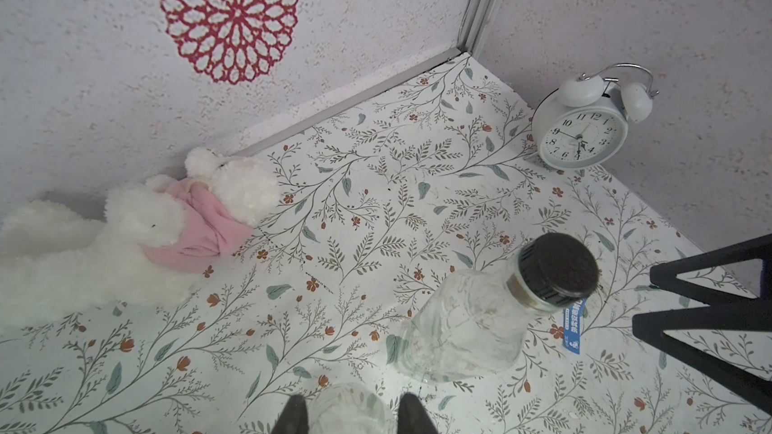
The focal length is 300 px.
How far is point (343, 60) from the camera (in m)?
0.513
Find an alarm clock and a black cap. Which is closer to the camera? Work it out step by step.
Alarm clock: pixel (581, 118), depth: about 40.9 cm
Black cap: pixel (557, 264), depth: about 12.6 cm
Comparison: 12.6 < 40.9
Closer to the camera: black cap
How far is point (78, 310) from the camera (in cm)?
29.3
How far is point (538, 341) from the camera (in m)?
0.367
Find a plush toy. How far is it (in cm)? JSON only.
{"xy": [64, 264], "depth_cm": 28.2}
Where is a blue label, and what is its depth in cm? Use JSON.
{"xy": [569, 343], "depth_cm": 36.6}
